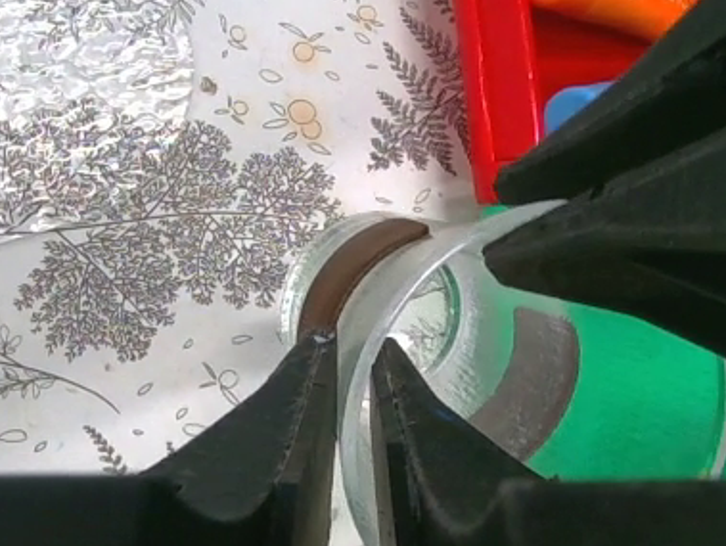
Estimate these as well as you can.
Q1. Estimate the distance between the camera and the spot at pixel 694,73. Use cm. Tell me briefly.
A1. Looks like 10.4 centimeters.

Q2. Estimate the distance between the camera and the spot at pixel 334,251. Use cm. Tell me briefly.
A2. Looks like 18.5 centimeters.

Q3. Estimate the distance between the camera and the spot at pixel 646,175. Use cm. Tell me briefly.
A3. Looks like 10.7 centimeters.

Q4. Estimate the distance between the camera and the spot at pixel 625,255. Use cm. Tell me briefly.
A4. Looks like 11.7 centimeters.

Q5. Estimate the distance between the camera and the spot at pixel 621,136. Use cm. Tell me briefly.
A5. Looks like 12.1 centimeters.

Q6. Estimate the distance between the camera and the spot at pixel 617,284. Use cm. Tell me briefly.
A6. Looks like 12.9 centimeters.

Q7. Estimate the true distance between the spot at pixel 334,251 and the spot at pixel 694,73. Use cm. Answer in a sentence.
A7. That's roughly 10.0 centimeters.

